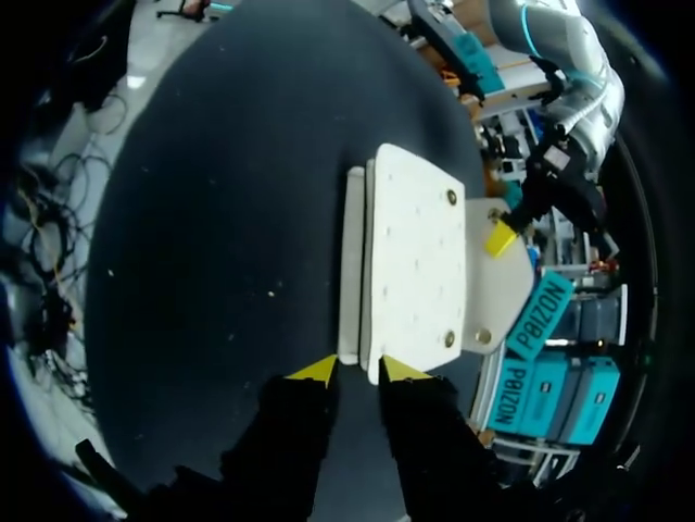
[request] From the camera, how far is the point at <346, 381>?
A: 22 cm
B: 9 cm
C: 6 cm
D: 14 cm
[reply] A: 22 cm
[request] Need depth of the point at <346, 336> from the camera.
A: 19 cm
B: 8 cm
C: 13 cm
[reply] A: 19 cm
[request] When you look at this photo, can you tell me which of the two, the point at <392, 374> or the point at <196, 274>, is positioned farther away from the camera that took it?
A: the point at <392, 374>
B: the point at <196, 274>
[reply] B: the point at <196, 274>
[request] Give me the depth of the point at <403, 123>.
A: 18 cm
B: 50 cm
C: 85 cm
D: 30 cm
[reply] D: 30 cm
[request] How much distance separates the camera from the point at <201, 325>?
A: 19 cm
B: 9 cm
C: 13 cm
D: 6 cm
[reply] C: 13 cm
[request] how about the point at <265, 309>, is it farther than 30 cm from the camera
A: Yes
B: No
[reply] B: No
